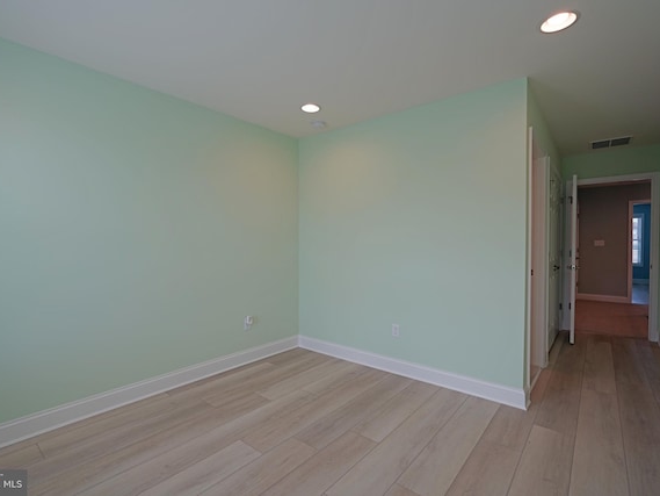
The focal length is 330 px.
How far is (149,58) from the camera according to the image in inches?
84.3

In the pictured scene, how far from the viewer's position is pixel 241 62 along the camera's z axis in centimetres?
220

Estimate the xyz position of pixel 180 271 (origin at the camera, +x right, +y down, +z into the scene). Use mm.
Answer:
(-1292, 199, 2796)

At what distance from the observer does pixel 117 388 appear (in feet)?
7.95

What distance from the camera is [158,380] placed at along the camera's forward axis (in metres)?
2.66

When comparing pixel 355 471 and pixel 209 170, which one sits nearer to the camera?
pixel 355 471

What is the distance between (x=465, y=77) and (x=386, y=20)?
3.09ft

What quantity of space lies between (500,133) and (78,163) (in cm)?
306

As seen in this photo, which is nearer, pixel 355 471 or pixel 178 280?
pixel 355 471

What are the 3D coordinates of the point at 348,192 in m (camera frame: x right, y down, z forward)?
(0.19, -0.59, 3.49)

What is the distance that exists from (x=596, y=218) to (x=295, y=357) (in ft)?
23.8

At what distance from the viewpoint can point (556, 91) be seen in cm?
268

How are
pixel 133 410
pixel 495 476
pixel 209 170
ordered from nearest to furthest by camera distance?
pixel 495 476
pixel 133 410
pixel 209 170

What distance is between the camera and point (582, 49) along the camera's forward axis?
6.84ft

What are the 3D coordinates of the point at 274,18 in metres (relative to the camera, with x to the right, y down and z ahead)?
(-0.30, -1.23, 1.76)

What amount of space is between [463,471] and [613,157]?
185 inches

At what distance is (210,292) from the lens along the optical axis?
3.03 meters

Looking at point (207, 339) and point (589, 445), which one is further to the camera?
point (207, 339)

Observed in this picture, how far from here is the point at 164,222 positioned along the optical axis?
2675 millimetres

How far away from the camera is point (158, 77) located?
239cm

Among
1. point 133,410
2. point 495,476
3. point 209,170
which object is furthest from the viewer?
point 209,170

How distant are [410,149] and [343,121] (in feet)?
2.47

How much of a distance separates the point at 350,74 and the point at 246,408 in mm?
2566
